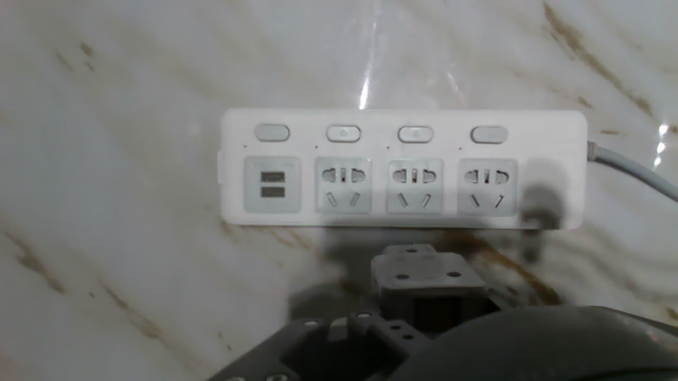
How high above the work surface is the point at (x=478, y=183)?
0.032 meters
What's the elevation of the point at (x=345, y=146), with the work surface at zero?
0.033 meters
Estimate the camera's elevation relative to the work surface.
0.309 meters
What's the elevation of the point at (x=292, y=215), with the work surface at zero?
0.033 meters
